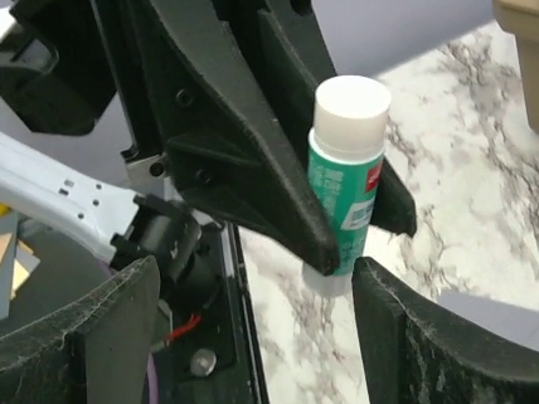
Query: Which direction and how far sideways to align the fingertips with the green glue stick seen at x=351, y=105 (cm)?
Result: right 2.4 cm
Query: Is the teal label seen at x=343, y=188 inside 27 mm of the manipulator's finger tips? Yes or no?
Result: no
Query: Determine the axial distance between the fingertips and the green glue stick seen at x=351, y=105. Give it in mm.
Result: 9 mm
